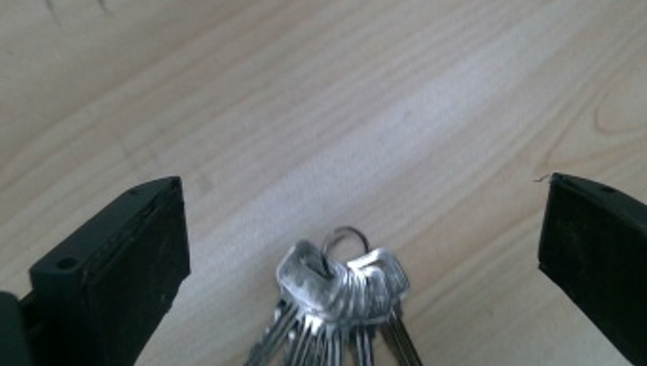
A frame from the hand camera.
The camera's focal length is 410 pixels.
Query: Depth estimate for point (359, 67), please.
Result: 174 mm.
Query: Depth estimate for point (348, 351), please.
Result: 149 mm.
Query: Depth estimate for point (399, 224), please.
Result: 159 mm.
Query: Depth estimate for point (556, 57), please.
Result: 174 mm.
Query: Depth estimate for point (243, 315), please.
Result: 152 mm.
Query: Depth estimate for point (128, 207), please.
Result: 79 mm.
